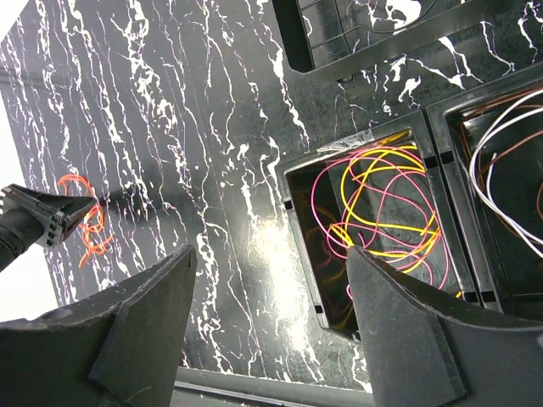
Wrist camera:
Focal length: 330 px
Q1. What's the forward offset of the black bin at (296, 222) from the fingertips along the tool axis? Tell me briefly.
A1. 8.4 centimeters forward.

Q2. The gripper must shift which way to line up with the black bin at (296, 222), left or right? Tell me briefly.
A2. My answer: right.

